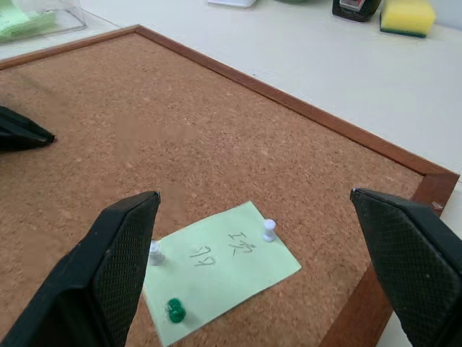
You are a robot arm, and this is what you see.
After a left-right flip of the picture, where would the white pushpin at column 270, row 224 sit relative to the green pushpin at column 175, row 310: left or right?
A. left B. right
Answer:
A. left
Suppose each object is pasted where the other one was. Is the white pushpin at column 270, row 224 now to the right or left of the green pushpin at column 175, row 310?
A. right B. left
Answer:
B. left
